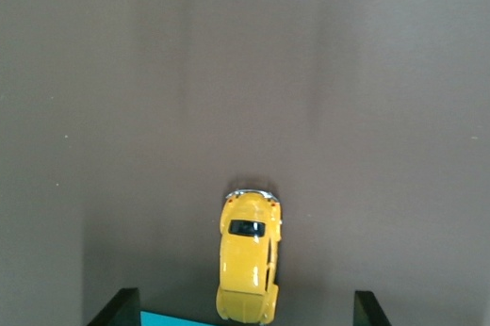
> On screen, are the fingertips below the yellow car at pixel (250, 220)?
yes
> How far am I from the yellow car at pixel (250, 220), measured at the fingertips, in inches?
4.1
